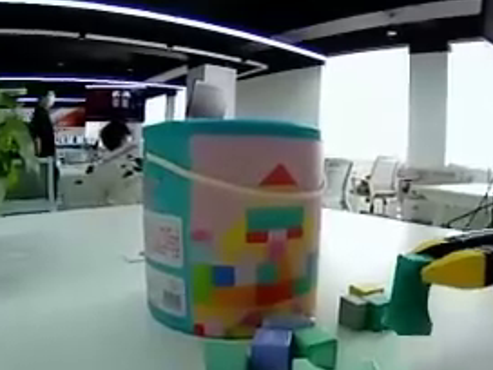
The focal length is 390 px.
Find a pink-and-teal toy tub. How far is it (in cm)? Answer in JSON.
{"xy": [231, 227], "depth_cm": 33.1}
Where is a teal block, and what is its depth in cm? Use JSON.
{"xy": [410, 307], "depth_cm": 27.2}
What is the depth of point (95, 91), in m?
3.08
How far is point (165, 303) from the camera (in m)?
0.36
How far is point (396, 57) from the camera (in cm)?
504.0
